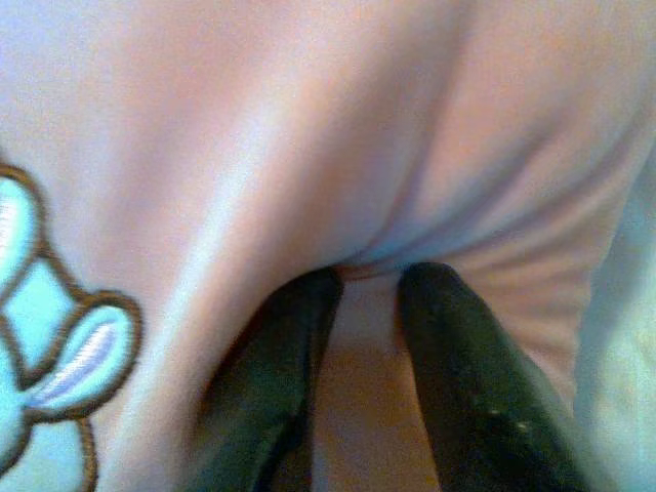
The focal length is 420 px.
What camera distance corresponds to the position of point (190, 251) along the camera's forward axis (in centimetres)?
7.2

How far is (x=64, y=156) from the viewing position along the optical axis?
0.238ft

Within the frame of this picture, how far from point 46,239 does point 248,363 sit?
44mm

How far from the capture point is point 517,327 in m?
0.10

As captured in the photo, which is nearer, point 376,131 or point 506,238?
point 376,131

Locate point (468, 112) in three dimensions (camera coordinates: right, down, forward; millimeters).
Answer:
(26, -24, 77)

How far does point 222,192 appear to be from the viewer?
7.0 centimetres

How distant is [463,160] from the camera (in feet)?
0.26

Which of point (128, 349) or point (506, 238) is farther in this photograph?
point (506, 238)

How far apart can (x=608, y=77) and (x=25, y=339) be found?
12.1 centimetres

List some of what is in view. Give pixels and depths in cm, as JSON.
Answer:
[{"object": "pink cloth", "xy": [363, 269], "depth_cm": 9.3}]

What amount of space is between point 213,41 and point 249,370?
0.176ft

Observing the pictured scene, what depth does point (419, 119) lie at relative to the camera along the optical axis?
0.07 metres

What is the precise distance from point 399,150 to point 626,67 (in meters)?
0.05

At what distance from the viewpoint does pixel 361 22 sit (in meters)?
0.07

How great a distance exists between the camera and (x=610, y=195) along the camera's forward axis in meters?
0.10

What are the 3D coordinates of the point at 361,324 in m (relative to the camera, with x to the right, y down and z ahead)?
(0.008, 0.019, 0.097)
